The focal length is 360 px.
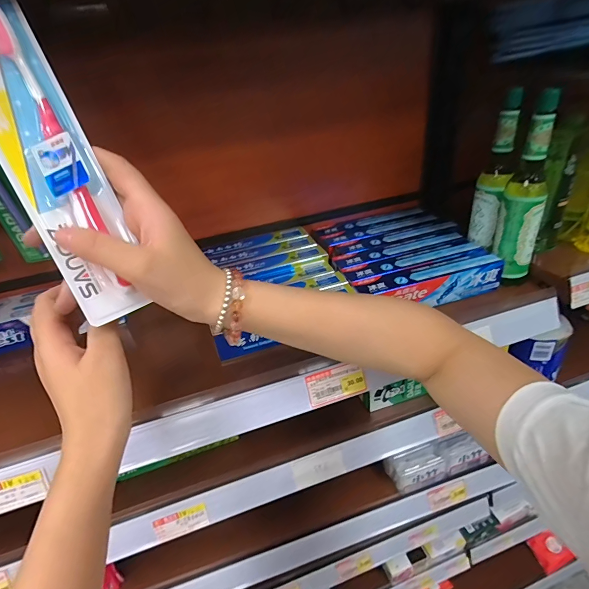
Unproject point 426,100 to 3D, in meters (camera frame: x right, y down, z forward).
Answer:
(0.207, -0.303, 0.567)

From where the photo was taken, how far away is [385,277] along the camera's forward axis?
480 millimetres

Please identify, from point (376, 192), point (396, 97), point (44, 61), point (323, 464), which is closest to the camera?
point (44, 61)

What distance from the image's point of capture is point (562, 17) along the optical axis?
49.1cm

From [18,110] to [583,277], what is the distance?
0.632m

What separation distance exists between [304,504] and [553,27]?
0.797 meters

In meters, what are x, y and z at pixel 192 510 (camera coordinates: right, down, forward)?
(-0.129, 0.275, 0.461)

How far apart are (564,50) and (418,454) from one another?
611 millimetres

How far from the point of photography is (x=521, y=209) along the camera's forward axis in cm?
44.9

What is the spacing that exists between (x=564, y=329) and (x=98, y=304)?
68.3cm

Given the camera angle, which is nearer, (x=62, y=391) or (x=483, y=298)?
(x=62, y=391)

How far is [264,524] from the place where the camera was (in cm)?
57.8

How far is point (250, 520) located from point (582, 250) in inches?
25.66

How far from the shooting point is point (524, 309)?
1.557ft

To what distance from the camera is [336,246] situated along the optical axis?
579mm

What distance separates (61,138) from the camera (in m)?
0.223

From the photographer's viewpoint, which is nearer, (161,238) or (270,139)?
(161,238)

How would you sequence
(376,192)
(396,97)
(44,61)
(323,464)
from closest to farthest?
(44,61)
(323,464)
(396,97)
(376,192)

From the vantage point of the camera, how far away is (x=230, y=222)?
0.620 metres

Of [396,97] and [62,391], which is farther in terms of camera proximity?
[396,97]

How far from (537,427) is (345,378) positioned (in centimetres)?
20.8

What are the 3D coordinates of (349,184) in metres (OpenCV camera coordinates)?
(0.096, -0.194, 0.637)

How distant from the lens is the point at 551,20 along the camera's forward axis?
49.7cm
